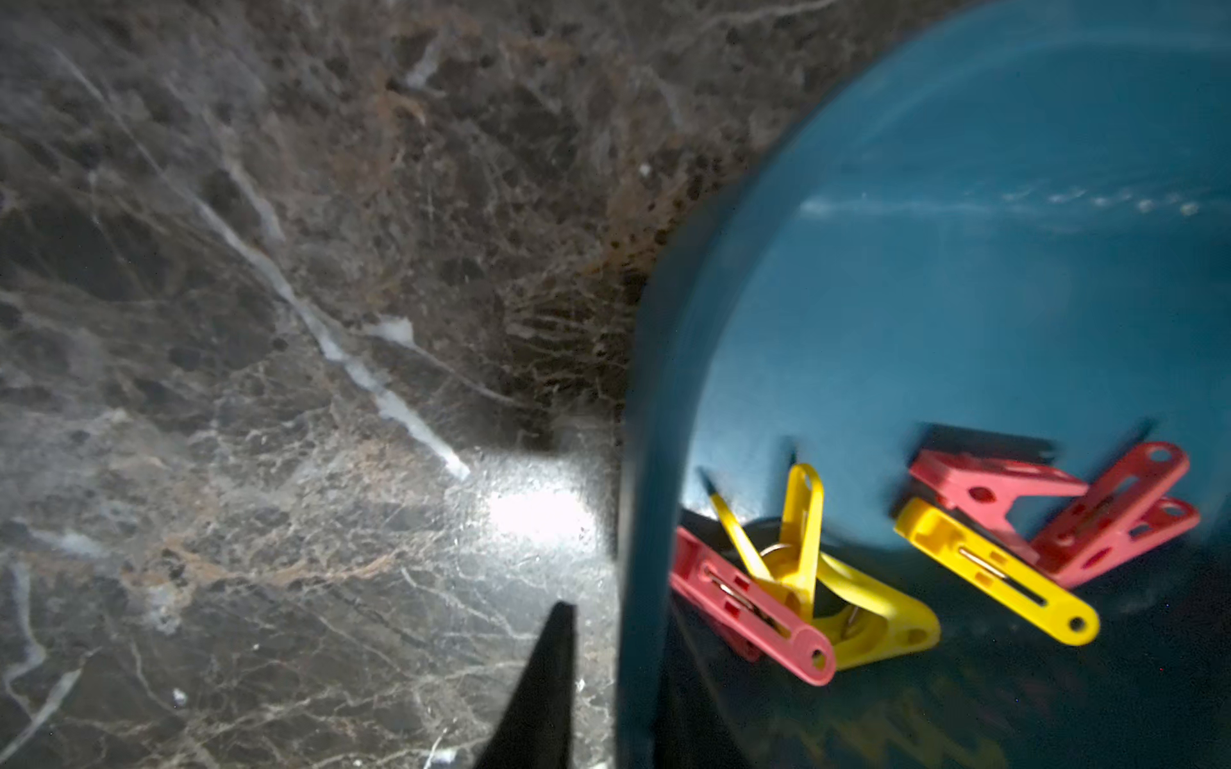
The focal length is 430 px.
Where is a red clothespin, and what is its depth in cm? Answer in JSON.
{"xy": [707, 580], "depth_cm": 12.0}
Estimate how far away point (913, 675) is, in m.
0.141
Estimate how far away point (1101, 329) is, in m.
0.132
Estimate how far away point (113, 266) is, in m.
0.096
